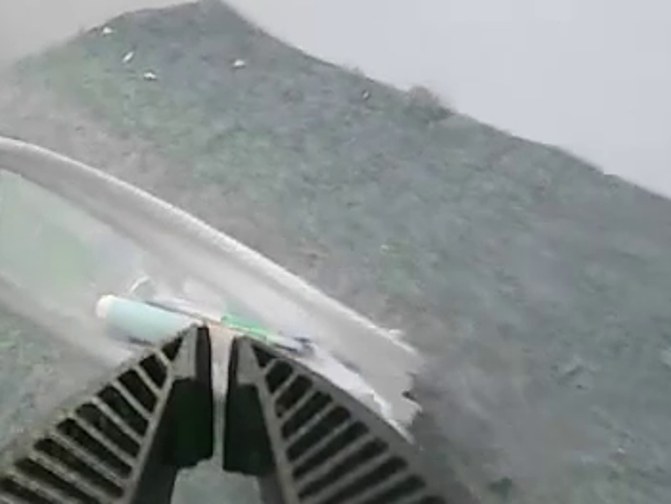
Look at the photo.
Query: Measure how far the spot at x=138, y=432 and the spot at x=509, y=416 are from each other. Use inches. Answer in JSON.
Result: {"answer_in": 14.3}
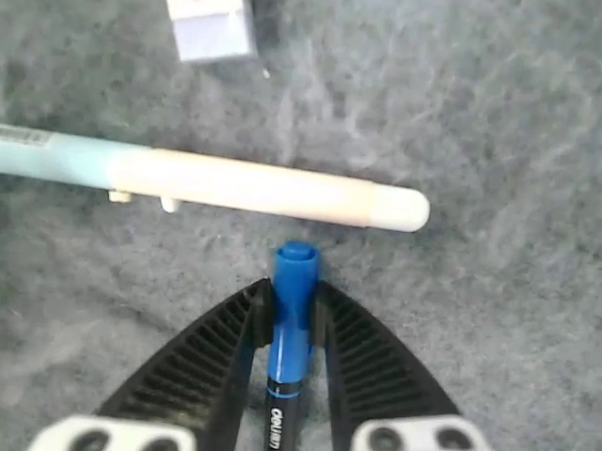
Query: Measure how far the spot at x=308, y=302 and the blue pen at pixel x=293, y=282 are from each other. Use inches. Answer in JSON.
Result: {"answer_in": 0.3}
